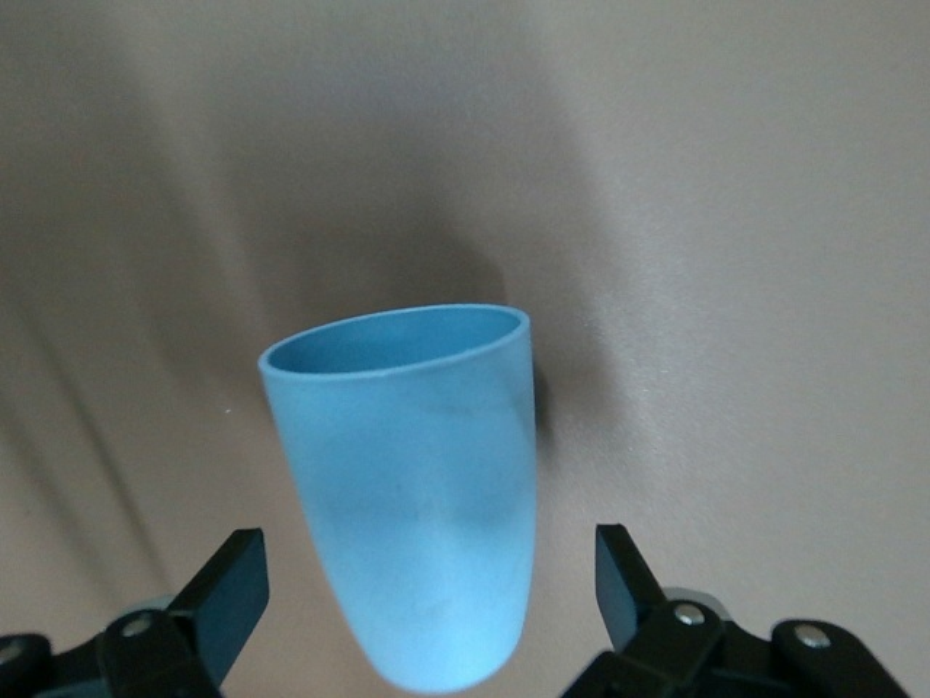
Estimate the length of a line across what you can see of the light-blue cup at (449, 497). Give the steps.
True span ≈ 6.5 cm
Endpoints: (302, 505), (533, 494)
Span in pixels = √((533 - 302)² + (505 - 494)²) = 231 px
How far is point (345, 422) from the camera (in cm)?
13.5
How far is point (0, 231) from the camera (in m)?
0.217
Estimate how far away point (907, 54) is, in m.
0.176
